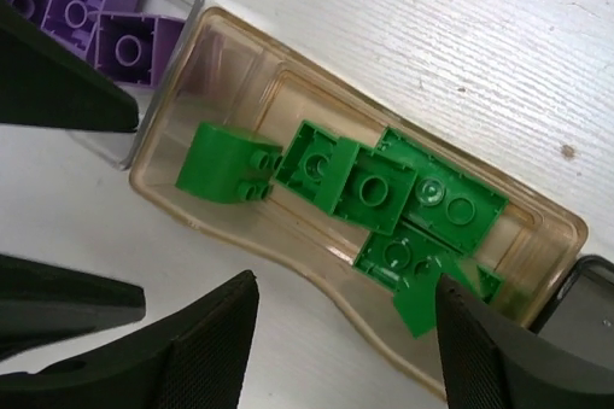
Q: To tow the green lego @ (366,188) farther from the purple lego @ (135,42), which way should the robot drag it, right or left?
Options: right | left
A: right
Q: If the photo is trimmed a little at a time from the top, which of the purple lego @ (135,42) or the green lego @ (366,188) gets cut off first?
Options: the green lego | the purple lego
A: the purple lego
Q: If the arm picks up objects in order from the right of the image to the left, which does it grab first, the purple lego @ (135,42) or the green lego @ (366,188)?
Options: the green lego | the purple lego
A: the green lego
